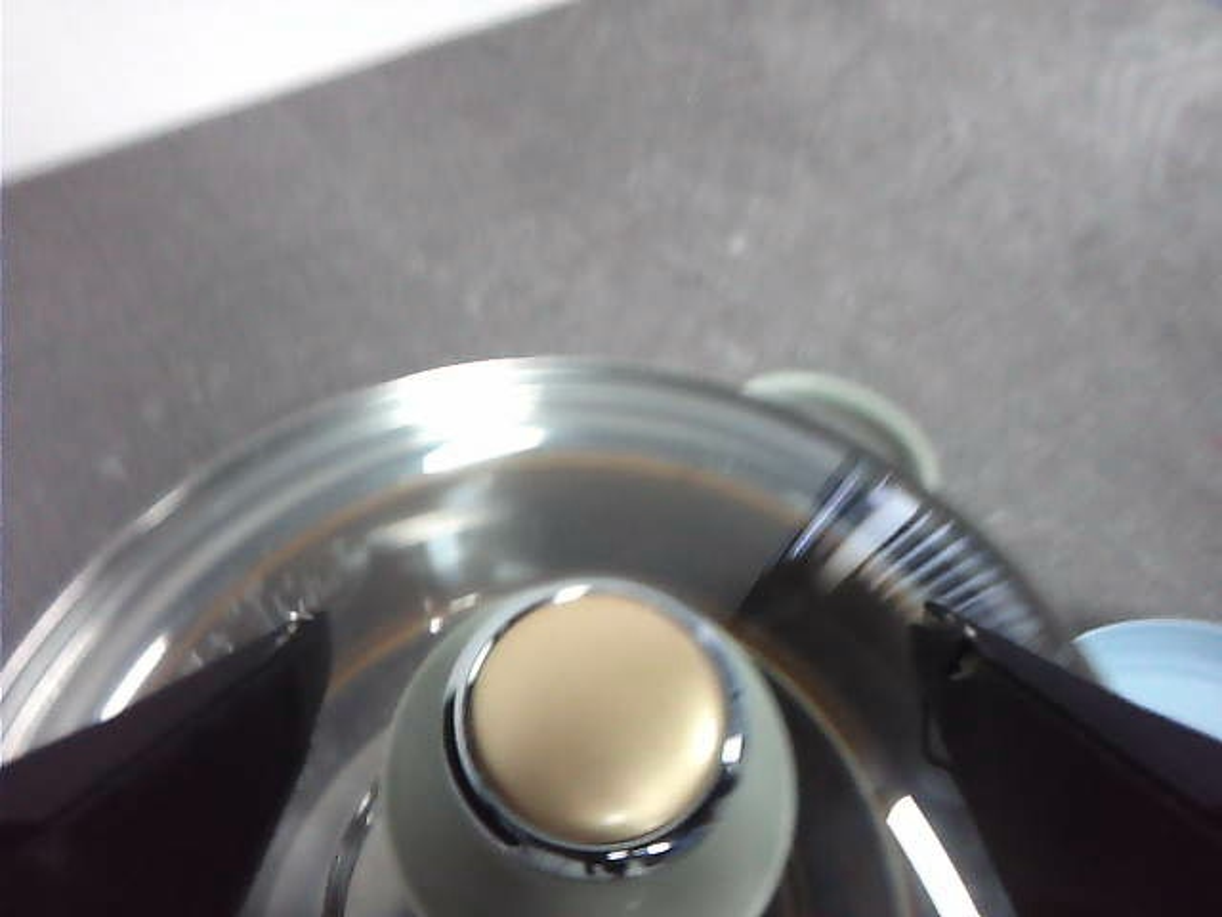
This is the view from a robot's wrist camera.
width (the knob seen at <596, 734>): 39 mm.
